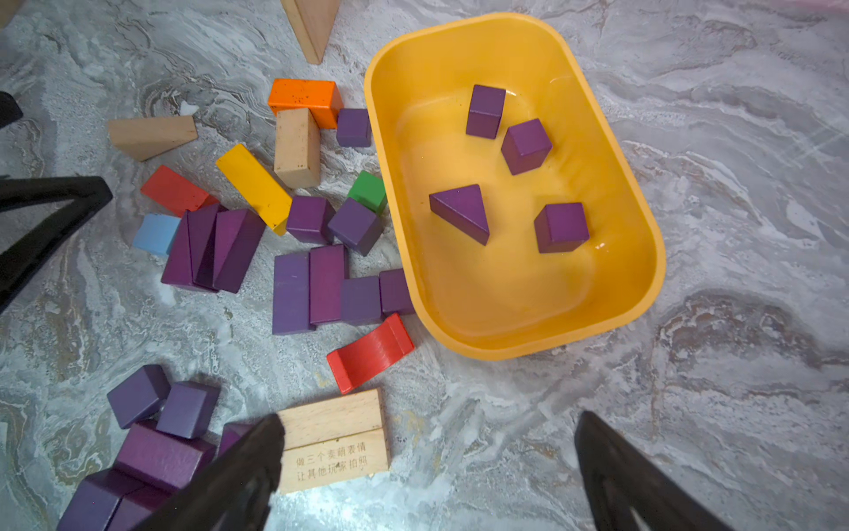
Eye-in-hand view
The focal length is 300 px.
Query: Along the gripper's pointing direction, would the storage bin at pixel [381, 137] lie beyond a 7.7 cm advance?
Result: yes
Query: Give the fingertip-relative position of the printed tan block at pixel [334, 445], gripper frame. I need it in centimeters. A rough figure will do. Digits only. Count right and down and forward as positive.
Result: (-6, 11, 7)
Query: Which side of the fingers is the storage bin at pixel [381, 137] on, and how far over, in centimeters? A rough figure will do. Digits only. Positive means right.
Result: -3
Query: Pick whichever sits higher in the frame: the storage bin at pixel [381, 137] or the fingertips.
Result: the storage bin at pixel [381, 137]
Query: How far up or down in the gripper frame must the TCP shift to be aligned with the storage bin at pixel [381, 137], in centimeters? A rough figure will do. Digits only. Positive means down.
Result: -7
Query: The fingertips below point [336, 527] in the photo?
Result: no
